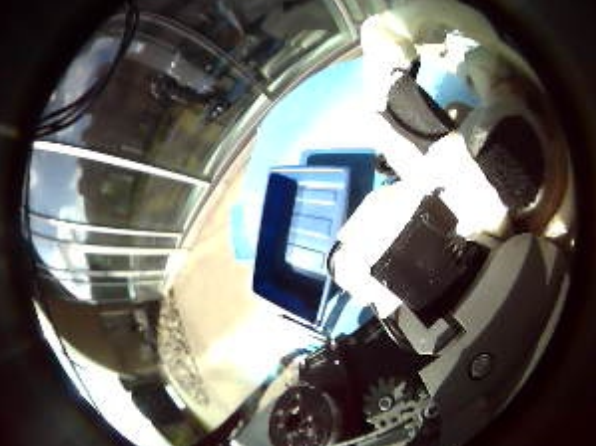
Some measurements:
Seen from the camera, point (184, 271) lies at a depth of 249 cm.
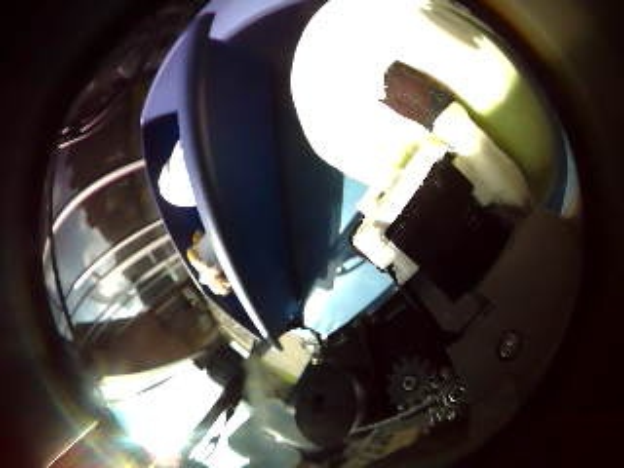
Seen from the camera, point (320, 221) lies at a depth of 16 cm.
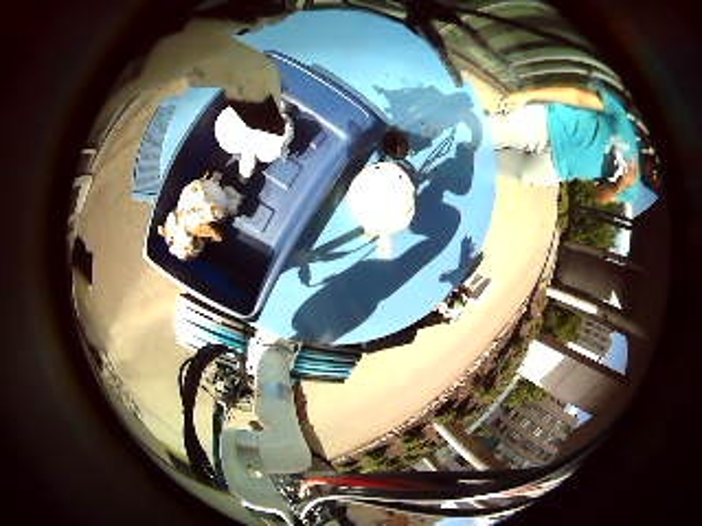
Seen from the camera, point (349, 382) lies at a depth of 161 cm.
